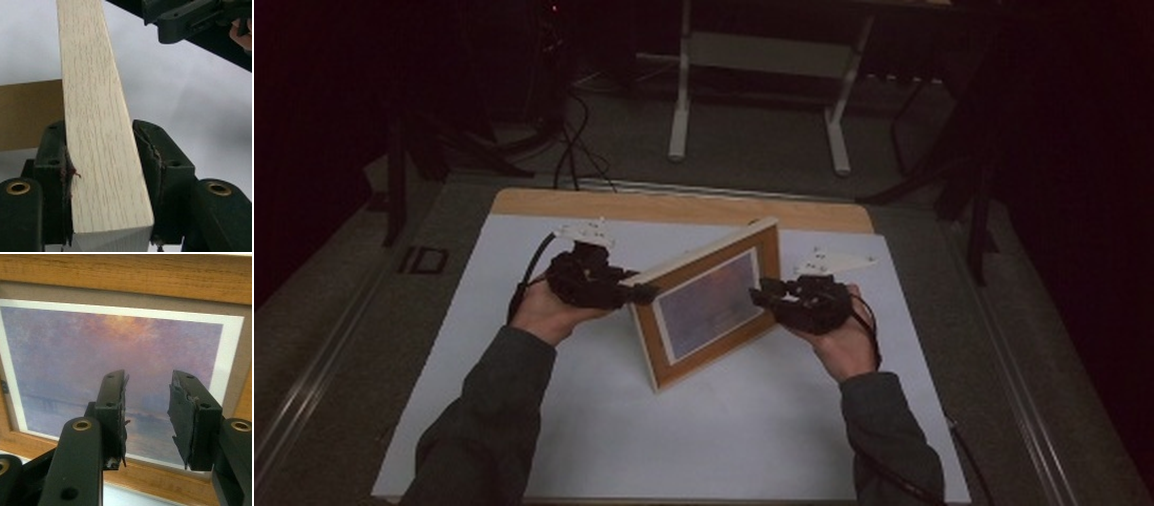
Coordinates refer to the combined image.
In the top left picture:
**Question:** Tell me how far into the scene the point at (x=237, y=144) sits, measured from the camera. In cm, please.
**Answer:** Roughly 40.3 cm from the viewpoint.

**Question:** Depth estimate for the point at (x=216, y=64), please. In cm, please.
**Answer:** 51.7 cm, roughly.

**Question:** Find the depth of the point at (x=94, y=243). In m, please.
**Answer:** It's 0.074 m away.

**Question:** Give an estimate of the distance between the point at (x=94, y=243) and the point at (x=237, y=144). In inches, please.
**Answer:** That's roughly 14.3 in.

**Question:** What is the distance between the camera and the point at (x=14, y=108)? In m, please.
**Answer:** About 0.219 m from the camera.

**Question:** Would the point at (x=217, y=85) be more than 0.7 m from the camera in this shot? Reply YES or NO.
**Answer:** NO

